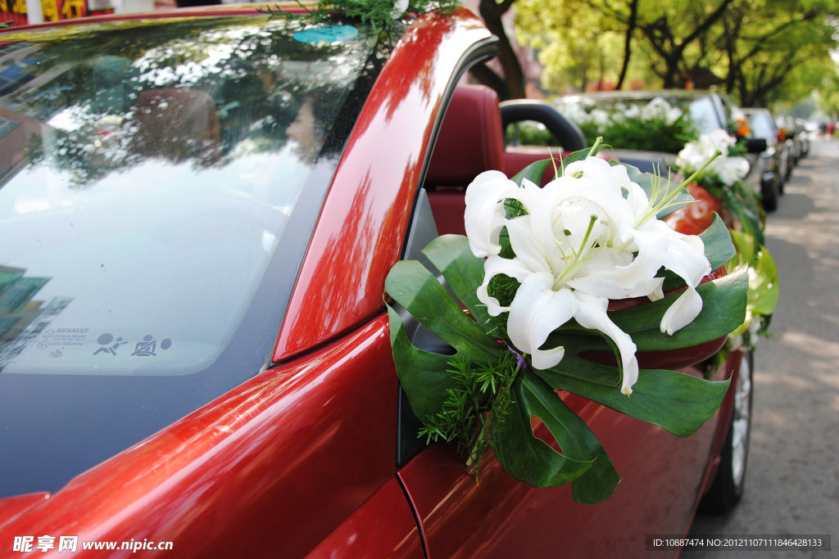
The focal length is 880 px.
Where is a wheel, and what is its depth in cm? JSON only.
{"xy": [733, 448], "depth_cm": 312.5}
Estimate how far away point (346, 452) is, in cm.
146.8
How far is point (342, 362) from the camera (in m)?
1.498
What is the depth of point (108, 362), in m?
1.543
